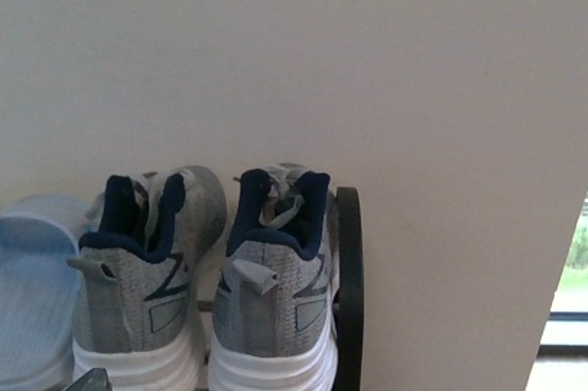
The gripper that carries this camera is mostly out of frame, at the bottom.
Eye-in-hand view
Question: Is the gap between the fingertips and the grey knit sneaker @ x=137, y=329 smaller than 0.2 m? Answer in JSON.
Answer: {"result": false}

